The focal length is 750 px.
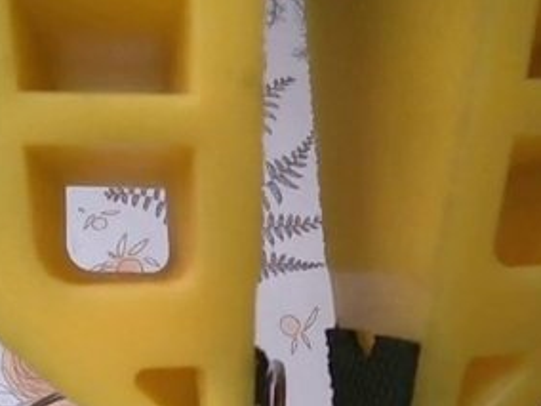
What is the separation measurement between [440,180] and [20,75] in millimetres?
30

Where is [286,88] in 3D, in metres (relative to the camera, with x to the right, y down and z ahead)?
(0.007, -0.052, 0.350)

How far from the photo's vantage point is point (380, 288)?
0.219 feet

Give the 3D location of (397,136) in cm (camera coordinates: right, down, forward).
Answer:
(1.1, -0.6, 6.4)

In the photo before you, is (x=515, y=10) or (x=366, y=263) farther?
(x=366, y=263)

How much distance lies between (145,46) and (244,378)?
0.026m

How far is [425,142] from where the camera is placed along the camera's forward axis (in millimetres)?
58

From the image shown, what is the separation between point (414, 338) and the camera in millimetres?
58

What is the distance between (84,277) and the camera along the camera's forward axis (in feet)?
0.173

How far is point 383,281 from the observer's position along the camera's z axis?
2.59 inches

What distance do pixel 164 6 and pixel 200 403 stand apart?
29 mm

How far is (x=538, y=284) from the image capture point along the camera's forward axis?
5.7cm

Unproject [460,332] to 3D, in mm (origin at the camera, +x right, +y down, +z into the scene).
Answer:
(14, 10, 57)

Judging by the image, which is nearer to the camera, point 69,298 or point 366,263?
point 69,298

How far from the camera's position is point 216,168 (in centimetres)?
4.9

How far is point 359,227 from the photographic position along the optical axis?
7.3 cm

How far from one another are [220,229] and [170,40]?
1.5cm

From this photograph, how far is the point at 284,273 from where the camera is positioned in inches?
11.87

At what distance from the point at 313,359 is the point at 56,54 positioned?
0.790ft
